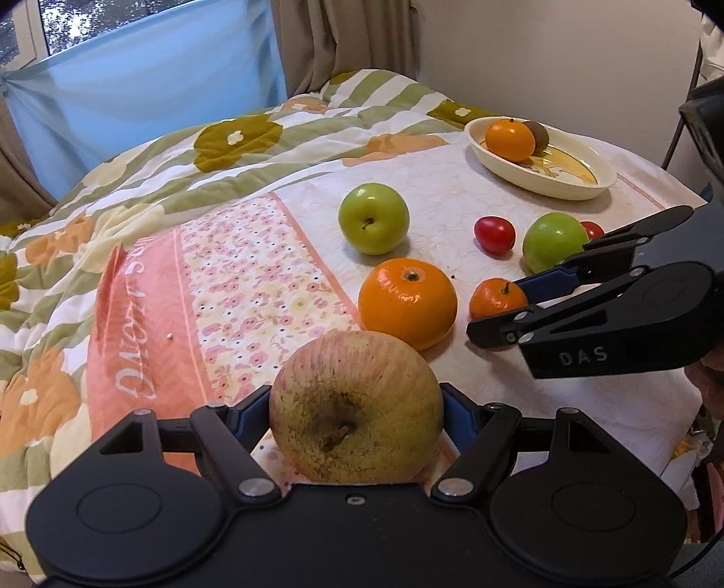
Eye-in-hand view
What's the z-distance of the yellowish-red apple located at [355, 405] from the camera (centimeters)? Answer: 11.3 centimeters.
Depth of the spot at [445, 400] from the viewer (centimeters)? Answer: 12.5 centimeters.
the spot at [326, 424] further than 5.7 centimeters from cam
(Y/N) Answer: Y.
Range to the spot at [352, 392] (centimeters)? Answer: 11.3 centimeters.
